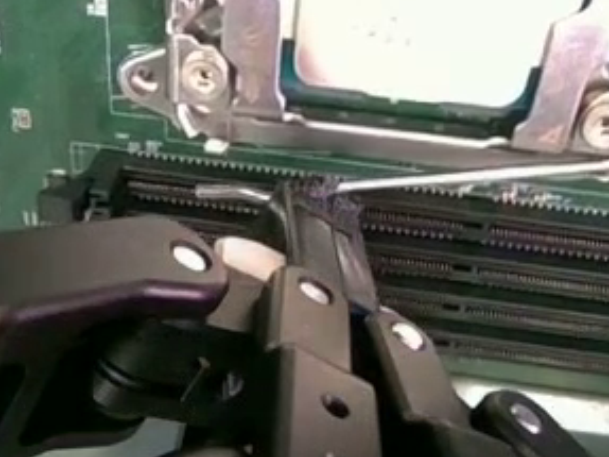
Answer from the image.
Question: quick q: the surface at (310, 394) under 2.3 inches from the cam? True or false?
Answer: False.

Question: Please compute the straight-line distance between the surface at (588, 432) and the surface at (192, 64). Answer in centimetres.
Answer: ~12 centimetres

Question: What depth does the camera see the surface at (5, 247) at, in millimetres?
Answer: Close to 95 millimetres.

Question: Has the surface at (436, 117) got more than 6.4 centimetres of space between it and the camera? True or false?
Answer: True.

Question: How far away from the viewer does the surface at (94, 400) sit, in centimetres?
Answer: Looks like 11 centimetres.

